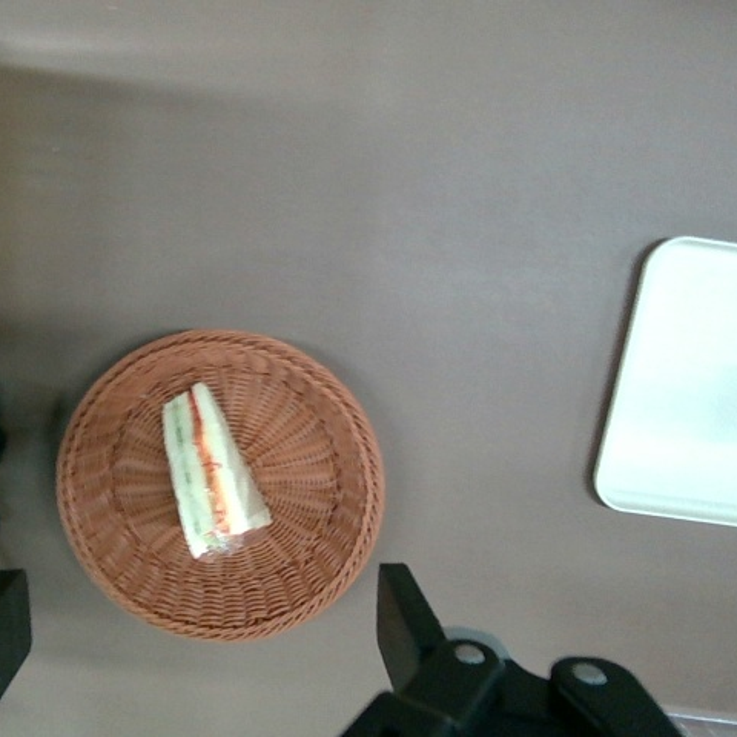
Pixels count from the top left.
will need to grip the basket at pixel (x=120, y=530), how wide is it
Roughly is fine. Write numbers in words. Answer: Twenty-nine centimetres
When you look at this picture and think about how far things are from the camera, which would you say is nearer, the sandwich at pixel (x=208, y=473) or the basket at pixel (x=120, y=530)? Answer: The sandwich
